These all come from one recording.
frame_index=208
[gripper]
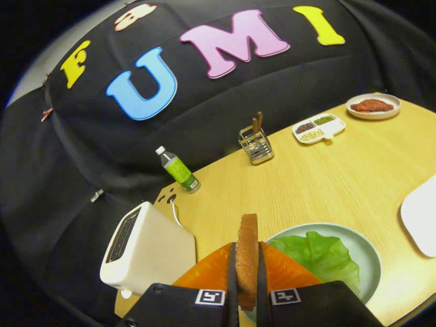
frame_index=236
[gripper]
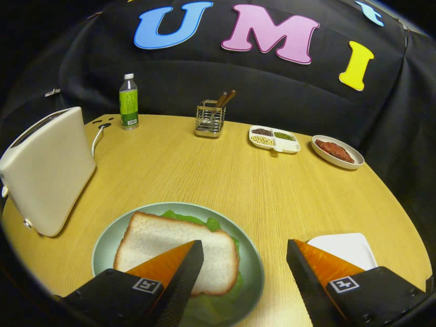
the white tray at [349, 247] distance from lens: 19.0 cm
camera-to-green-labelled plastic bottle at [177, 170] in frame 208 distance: 58.0 cm
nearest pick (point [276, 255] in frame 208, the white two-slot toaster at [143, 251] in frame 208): Point [276, 255] in frame 208
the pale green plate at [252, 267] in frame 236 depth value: 16.7 cm
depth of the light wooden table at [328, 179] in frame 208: 31.0 cm
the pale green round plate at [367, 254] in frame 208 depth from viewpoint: 13.2 cm
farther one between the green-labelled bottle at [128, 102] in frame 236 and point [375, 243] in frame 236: The green-labelled bottle at [128, 102] in frame 236
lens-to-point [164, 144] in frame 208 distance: 74.6 cm
